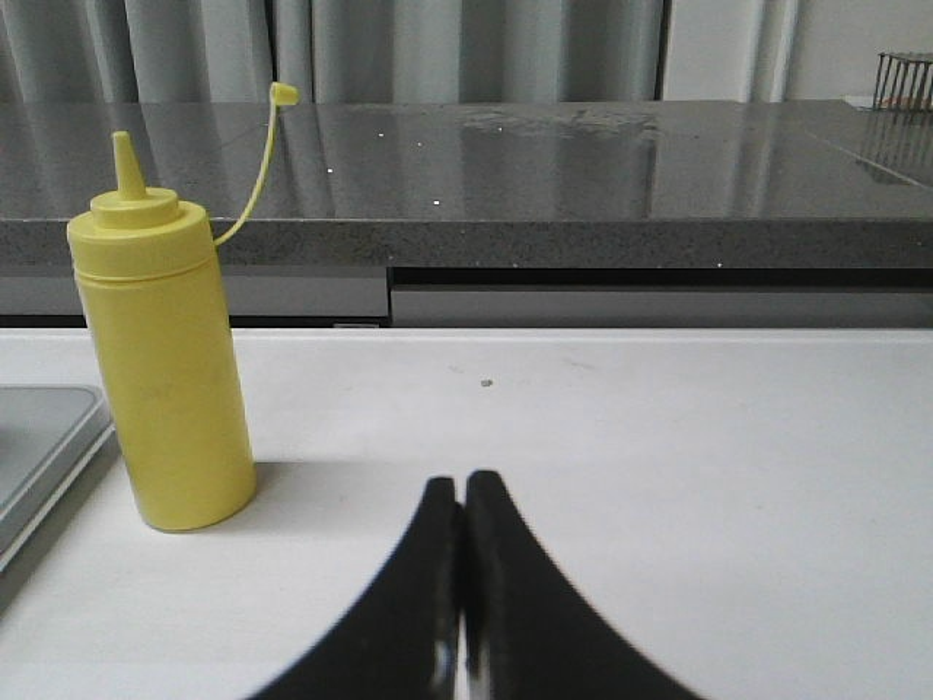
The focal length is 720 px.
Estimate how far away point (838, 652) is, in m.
0.31
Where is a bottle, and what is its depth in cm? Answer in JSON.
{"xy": [143, 251], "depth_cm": 31.3}
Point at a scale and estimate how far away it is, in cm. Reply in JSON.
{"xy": [53, 426], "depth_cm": 40.7}
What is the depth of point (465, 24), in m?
1.09
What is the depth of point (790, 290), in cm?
59.0
